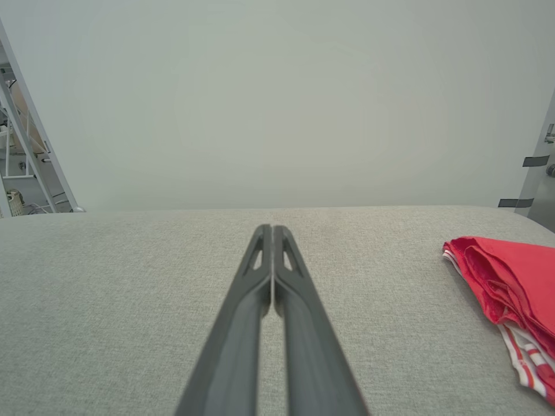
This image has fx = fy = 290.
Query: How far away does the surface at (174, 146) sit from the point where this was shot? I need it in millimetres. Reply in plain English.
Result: It's about 710 mm away.
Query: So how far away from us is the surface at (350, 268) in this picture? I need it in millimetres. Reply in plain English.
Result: 336 mm.
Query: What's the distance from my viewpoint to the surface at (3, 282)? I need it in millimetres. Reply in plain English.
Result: Estimated at 343 mm.
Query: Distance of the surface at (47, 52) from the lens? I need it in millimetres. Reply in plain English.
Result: The depth is 647 mm.
